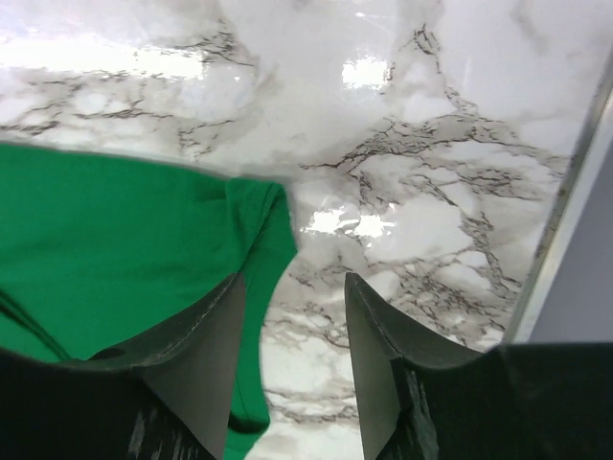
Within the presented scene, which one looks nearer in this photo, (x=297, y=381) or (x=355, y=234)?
(x=355, y=234)

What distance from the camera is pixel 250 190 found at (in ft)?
0.64

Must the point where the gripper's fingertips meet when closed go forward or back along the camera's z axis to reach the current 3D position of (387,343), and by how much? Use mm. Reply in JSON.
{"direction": "back", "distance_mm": 69}

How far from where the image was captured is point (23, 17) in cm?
16.5

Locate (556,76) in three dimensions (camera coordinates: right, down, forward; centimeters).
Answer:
(11.5, -7.2, 17.3)

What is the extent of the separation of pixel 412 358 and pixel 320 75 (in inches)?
5.65

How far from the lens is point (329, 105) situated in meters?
0.18

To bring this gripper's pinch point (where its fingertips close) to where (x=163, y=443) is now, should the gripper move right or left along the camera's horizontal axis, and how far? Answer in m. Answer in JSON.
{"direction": "left", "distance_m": 0.021}

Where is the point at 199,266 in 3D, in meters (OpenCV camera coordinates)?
(-0.062, 0.020, 0.212)

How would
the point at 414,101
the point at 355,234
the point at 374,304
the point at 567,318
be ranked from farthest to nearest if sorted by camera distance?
the point at 567,318, the point at 355,234, the point at 414,101, the point at 374,304

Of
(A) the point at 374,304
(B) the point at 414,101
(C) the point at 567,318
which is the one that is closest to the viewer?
(A) the point at 374,304

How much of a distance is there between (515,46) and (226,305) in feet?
0.55

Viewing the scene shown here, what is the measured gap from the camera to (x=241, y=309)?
140 millimetres

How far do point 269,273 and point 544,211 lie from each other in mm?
155

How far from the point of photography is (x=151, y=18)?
165 mm

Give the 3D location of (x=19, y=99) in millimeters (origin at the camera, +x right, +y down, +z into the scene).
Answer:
(-140, -64, 179)

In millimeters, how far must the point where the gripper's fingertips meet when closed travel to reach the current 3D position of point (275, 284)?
74

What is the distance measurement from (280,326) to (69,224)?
0.435 feet

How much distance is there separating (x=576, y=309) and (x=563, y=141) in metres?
0.11

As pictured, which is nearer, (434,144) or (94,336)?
(434,144)

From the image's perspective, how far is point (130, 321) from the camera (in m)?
0.23

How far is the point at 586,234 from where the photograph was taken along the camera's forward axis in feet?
0.68

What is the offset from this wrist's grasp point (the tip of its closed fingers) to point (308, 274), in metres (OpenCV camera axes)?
(0.006, 0.005, 0.069)

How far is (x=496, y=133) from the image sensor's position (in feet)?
0.60

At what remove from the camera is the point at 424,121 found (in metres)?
0.18

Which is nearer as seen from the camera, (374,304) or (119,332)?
(374,304)
